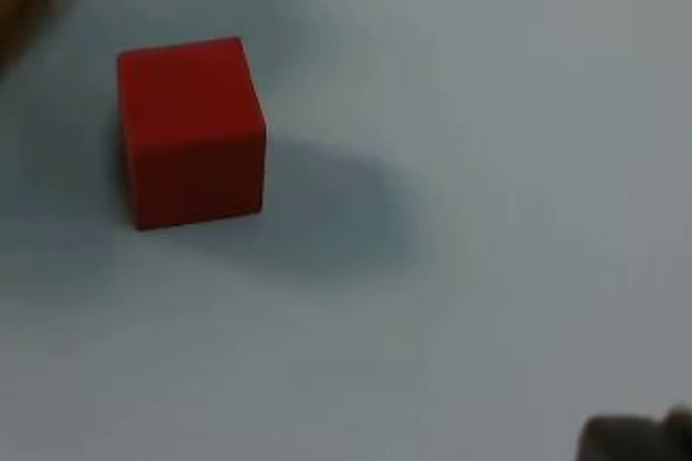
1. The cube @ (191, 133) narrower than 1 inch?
Nope
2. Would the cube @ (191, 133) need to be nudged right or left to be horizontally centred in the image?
Right
